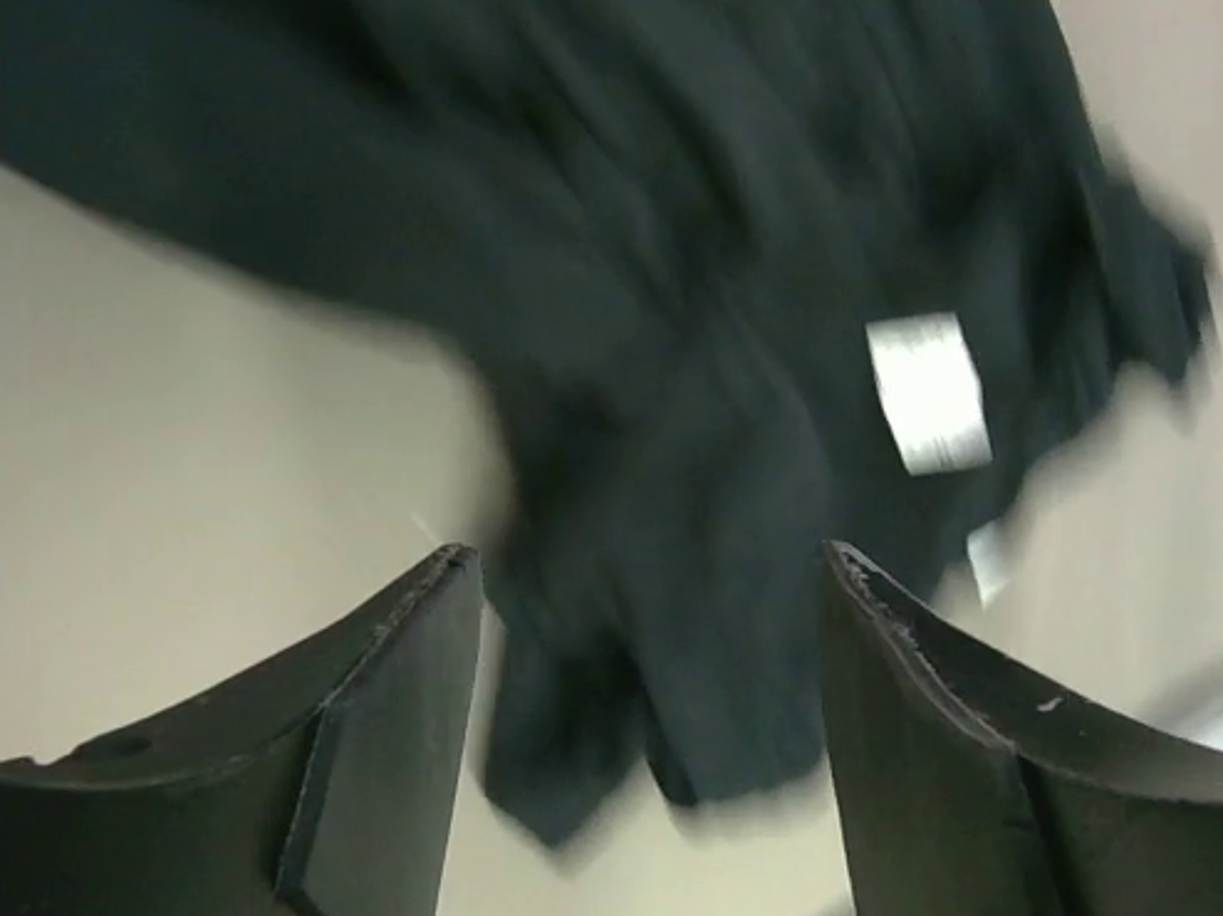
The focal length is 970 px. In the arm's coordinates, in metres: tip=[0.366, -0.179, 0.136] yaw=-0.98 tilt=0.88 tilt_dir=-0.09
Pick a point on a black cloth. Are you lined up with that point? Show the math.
Black cloth: at (642, 120)
Going straight down, the gripper lands at: (362, 433)
Gap right in the image ≈ 0.081 m
Gap up in the image ≈ 0.077 m
Image right, in the arm's axes = (cos(yaw), sin(yaw)) = (cos(-0.98), sin(-0.98)) = (0.557, -0.830)
Image up, in the arm's axes = (-sin(yaw), cos(yaw)) = (0.830, 0.557)
Move = gap right · image right + gap up · image up = 0.081 · (0.557, -0.830) + 0.077 · (0.830, 0.557) = (0.109, -0.024) m
Goal = tip + move = (0.366, -0.179) + (0.109, -0.024) = (0.475, -0.203) m
Distance to move = √(0.109² + (-0.024)²) = 0.112 m
Lined up (within 0.02 m)? 0.112 ≥ 0.02, so no
